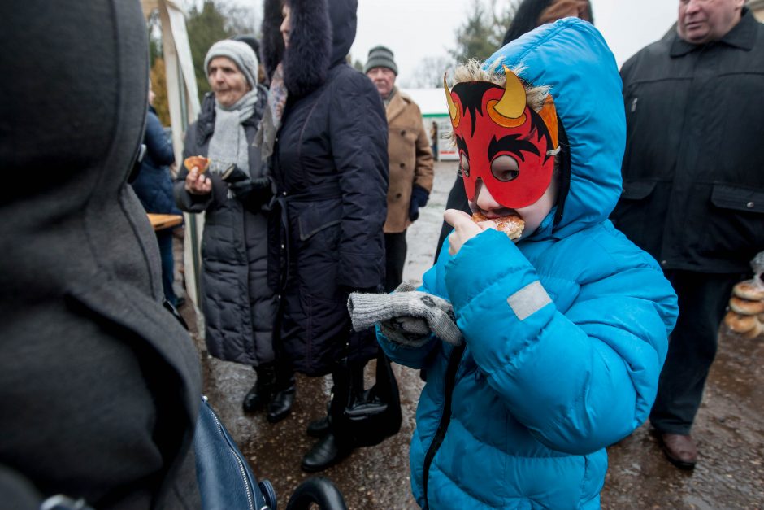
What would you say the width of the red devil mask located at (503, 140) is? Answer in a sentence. I'd estimate 7.7 in.
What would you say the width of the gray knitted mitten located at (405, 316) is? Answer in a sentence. I'd estimate 3.5 in.
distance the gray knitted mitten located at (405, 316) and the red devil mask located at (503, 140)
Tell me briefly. 11.4 in
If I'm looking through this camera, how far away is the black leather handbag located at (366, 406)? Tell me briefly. Close to 53.0 in.
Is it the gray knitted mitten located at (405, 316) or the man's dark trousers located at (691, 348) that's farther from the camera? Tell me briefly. Probably the man's dark trousers.
